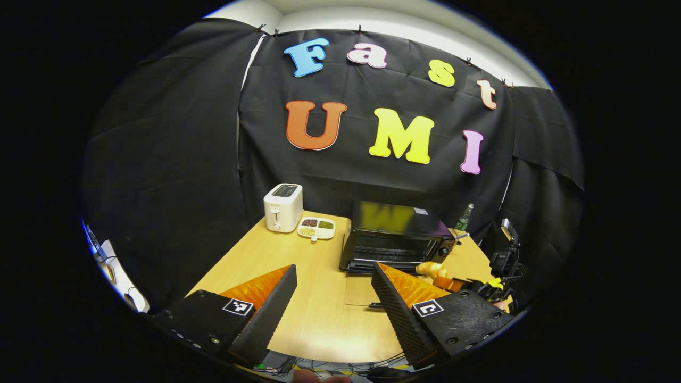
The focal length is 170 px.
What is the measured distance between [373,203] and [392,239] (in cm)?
19.2

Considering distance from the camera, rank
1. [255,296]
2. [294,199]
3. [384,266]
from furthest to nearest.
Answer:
[294,199]
[384,266]
[255,296]

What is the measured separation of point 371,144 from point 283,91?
0.542 metres

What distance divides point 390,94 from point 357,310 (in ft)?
3.194

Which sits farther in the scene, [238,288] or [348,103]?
[348,103]

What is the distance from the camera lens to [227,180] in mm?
713

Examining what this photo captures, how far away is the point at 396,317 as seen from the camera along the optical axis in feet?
0.252

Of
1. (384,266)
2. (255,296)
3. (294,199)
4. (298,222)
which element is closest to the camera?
(255,296)

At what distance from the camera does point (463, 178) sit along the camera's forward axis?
2.487 feet

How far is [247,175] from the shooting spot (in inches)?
31.58

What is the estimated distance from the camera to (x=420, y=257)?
0.474 meters

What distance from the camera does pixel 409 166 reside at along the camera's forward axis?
775 millimetres

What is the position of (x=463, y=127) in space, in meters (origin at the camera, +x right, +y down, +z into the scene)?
(0.679, -0.433, 0.676)

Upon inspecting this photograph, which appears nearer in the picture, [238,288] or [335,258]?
[238,288]

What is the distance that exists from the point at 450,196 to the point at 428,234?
1.856ft

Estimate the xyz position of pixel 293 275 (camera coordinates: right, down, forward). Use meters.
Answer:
(-0.041, 0.079, 0.132)

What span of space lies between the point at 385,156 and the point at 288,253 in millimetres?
636

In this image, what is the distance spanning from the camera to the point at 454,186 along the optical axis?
2.556 ft

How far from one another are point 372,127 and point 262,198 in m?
0.701

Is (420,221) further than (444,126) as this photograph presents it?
No

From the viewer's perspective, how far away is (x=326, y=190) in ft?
2.748

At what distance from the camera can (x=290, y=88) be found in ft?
2.157

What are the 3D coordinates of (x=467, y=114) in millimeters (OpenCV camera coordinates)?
(717, -530, 636)
